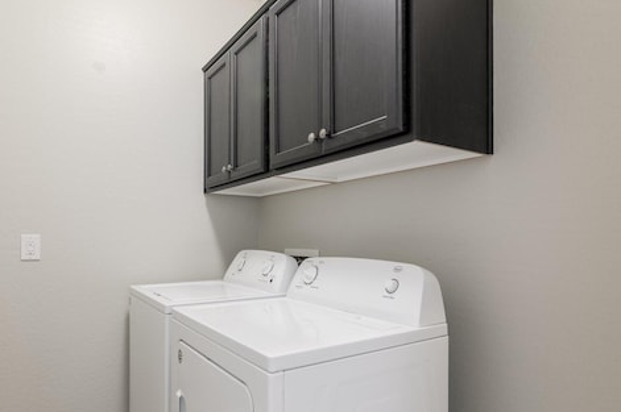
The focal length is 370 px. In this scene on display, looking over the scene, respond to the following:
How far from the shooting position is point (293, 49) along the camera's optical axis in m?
1.53

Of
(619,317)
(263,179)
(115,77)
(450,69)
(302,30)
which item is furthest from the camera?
(115,77)

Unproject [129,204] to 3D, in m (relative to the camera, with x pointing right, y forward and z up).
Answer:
(-1.04, 2.07, 0.00)

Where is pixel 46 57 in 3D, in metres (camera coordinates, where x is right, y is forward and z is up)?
(-1.37, 1.89, 0.77)

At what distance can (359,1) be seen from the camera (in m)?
1.24

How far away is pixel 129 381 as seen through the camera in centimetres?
192

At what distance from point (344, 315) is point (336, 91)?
769 mm

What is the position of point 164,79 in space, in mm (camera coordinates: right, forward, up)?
(-886, 2241, 754)

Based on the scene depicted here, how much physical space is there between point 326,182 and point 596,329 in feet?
3.89

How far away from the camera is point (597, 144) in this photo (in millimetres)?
1034

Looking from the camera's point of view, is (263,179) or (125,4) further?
(125,4)

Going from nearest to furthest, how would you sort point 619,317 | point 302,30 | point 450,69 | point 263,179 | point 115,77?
point 619,317 < point 450,69 < point 302,30 < point 263,179 < point 115,77

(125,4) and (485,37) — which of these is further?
(125,4)

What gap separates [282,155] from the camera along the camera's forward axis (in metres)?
1.55

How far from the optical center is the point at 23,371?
67.7 inches

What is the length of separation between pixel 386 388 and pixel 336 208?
100 cm

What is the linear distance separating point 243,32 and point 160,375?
5.35 ft

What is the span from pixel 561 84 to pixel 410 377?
0.92 meters

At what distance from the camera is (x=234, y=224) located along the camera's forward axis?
2461 millimetres

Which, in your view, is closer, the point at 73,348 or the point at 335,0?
the point at 335,0

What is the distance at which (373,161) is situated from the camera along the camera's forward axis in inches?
55.0

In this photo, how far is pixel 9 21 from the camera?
1.81 metres

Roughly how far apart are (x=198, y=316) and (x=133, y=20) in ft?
6.07
